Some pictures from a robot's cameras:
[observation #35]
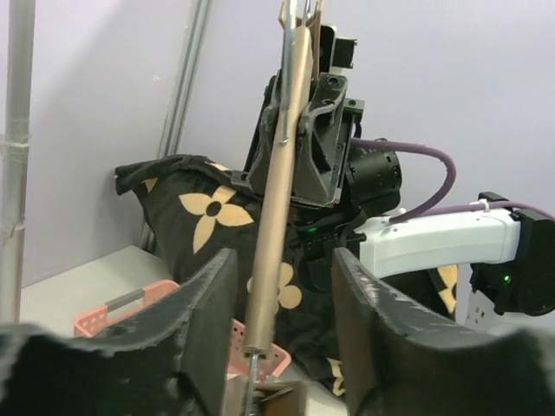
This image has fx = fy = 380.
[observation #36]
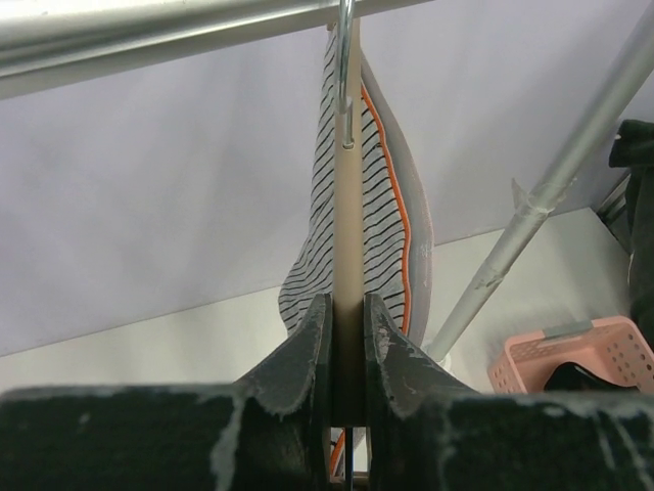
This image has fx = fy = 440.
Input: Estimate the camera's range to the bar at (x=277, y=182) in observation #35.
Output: The bar at (x=277, y=182) in observation #35 has a depth from the camera of 166 millimeters.
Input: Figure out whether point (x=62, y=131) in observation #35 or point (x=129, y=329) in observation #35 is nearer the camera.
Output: Of the two, point (x=129, y=329) in observation #35 and point (x=62, y=131) in observation #35, the one nearest the camera is point (x=129, y=329) in observation #35.
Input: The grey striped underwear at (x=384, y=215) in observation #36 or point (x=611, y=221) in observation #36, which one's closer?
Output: Comparing point (x=611, y=221) in observation #36 with the grey striped underwear at (x=384, y=215) in observation #36, the nearer to the camera is the grey striped underwear at (x=384, y=215) in observation #36.
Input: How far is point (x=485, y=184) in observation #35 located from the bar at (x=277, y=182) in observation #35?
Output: Measured in 3D, the distance from point (x=485, y=184) in observation #35 to the bar at (x=277, y=182) in observation #35 is 689 millimeters.
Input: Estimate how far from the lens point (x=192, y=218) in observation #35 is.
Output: From the lens, point (x=192, y=218) in observation #35 is about 747 millimeters away.
